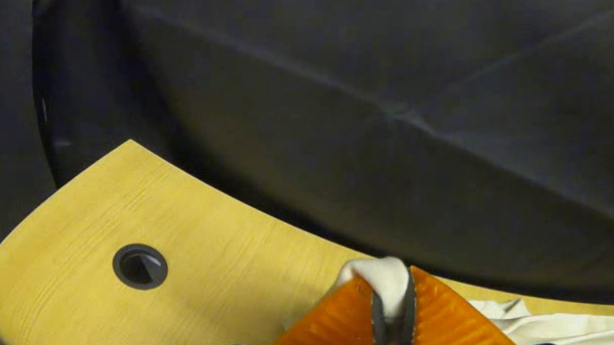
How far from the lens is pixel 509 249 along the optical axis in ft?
0.971

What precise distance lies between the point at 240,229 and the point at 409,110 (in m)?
0.240

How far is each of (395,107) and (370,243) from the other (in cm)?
19.2

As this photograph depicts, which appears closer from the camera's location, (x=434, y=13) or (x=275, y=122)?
(x=434, y=13)

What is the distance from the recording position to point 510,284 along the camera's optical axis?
0.332 meters

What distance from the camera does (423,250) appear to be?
1.118ft

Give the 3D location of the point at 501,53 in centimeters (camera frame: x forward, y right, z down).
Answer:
(19.2, 14.2, -10.1)

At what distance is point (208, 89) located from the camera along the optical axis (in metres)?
0.313

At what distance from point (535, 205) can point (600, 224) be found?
95 millimetres

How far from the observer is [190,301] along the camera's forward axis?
278mm

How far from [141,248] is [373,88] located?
29.4 cm

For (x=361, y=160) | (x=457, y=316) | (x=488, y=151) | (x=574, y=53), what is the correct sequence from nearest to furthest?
(x=457, y=316)
(x=574, y=53)
(x=488, y=151)
(x=361, y=160)

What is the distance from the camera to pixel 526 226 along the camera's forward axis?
10.57 inches

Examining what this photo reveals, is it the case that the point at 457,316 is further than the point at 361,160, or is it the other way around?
the point at 361,160

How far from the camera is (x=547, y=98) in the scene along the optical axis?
19.3cm

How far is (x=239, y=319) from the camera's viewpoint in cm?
27.9

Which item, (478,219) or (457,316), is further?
(478,219)

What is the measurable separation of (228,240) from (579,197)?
0.369m

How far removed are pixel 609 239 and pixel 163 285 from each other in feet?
1.587

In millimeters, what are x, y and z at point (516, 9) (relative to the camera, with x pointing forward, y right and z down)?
(168, 145, -136)

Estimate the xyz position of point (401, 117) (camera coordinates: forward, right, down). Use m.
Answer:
(0.255, 0.077, -0.052)

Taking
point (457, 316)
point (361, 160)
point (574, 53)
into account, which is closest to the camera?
point (457, 316)

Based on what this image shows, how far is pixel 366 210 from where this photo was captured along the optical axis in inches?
13.06
